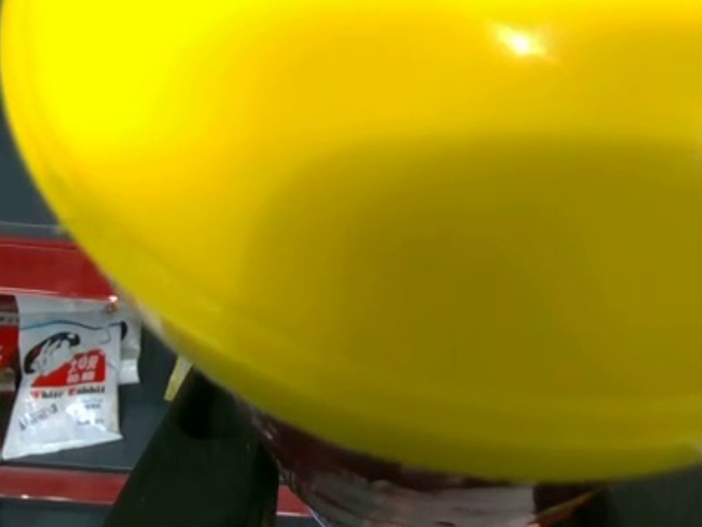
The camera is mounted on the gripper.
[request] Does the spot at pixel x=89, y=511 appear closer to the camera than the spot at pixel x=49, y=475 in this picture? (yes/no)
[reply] No.
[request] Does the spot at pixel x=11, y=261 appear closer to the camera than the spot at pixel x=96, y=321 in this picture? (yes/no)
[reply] Yes.
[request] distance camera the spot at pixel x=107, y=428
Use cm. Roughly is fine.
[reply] 72 cm.
